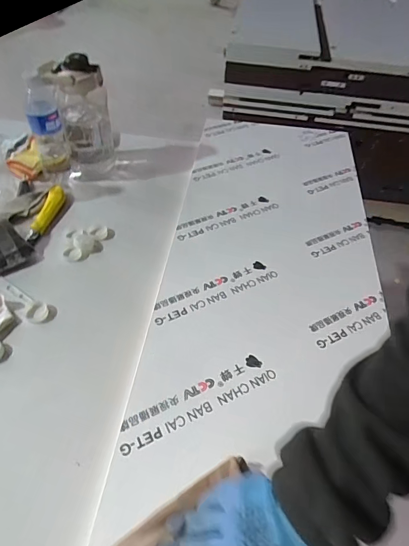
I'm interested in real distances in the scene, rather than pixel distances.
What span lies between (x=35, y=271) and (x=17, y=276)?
0.031 meters

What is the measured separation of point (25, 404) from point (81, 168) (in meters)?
0.555

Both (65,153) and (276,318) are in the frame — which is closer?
(276,318)

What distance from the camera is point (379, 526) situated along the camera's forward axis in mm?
315

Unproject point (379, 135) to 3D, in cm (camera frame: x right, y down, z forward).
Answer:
(89.7, -70.4, 196.0)

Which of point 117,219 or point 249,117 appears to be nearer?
point 117,219

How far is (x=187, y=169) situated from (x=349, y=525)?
31.99 inches

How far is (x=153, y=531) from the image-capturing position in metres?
0.407

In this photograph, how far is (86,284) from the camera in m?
0.676

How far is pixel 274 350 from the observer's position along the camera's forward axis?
58.8cm

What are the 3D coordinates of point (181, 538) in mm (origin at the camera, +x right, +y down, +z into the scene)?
(-23, 269, 390)

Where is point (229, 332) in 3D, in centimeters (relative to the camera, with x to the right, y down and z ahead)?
(3.9, 9.5, 60.8)

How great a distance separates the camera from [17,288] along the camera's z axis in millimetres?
673

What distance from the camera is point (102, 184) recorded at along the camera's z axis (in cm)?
89.0

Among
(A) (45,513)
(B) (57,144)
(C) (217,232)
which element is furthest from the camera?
(B) (57,144)

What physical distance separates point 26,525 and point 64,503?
0.156 feet

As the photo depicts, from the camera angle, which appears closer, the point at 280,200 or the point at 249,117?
the point at 280,200

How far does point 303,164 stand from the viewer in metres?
0.934

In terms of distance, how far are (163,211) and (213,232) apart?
0.130 meters

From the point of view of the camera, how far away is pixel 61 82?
0.763 meters

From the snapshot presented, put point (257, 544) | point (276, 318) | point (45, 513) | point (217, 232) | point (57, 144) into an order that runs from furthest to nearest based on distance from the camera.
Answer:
1. point (57, 144)
2. point (217, 232)
3. point (276, 318)
4. point (45, 513)
5. point (257, 544)

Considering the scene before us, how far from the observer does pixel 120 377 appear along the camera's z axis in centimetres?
61.5

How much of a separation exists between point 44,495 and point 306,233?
0.622m
